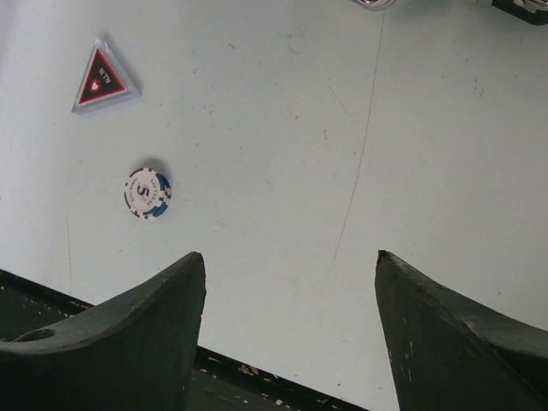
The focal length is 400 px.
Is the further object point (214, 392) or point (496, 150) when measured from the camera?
point (214, 392)

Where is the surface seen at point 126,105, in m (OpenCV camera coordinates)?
(-0.131, -0.090, 0.368)

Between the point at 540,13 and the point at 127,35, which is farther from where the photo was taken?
the point at 127,35

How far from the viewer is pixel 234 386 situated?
310 millimetres

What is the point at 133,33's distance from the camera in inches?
14.59

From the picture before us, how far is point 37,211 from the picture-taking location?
15.77 inches

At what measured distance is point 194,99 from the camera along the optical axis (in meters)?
0.34

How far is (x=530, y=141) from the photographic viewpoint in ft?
0.81

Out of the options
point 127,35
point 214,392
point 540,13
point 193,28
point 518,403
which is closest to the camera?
point 518,403

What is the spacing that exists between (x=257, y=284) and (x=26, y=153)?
278 mm

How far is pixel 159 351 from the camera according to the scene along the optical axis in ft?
0.32

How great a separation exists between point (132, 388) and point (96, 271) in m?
0.32

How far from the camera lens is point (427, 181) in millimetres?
270

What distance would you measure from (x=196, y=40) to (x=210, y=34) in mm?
14

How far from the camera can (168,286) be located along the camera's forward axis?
0.349 ft

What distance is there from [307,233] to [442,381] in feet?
0.71

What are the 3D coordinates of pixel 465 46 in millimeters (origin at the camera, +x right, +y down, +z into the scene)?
(129, -107, 266)

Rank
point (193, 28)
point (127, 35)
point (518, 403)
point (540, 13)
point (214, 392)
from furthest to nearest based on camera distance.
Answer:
point (127, 35) > point (193, 28) > point (214, 392) > point (540, 13) > point (518, 403)

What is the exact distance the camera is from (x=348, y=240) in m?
0.29

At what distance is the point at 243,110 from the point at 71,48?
0.20m

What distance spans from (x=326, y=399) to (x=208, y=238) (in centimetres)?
15.2

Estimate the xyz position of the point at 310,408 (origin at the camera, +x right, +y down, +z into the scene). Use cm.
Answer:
(2.7, 14.9, 28.9)

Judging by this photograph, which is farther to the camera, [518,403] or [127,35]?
[127,35]
